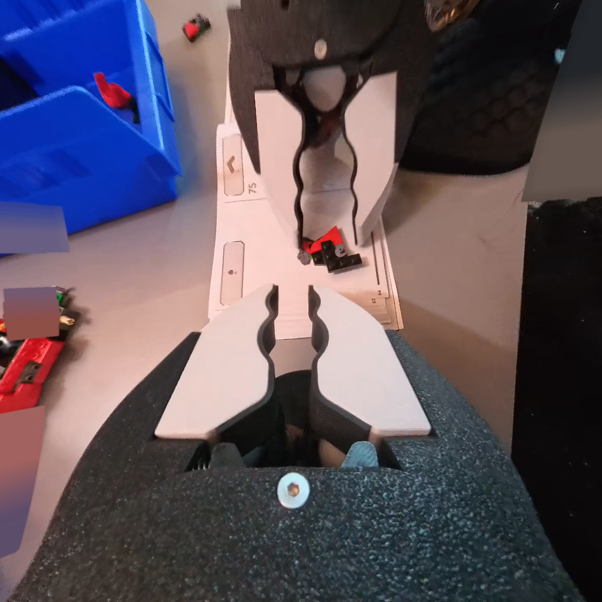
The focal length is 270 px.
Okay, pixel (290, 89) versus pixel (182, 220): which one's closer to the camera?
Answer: pixel (290, 89)
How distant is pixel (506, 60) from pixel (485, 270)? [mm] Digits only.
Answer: 169
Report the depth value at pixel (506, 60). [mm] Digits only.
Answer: 214
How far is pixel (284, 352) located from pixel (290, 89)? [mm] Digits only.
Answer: 159
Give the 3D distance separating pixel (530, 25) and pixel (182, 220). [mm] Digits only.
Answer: 304
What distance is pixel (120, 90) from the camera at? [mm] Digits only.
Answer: 260
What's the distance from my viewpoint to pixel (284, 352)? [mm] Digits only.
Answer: 185
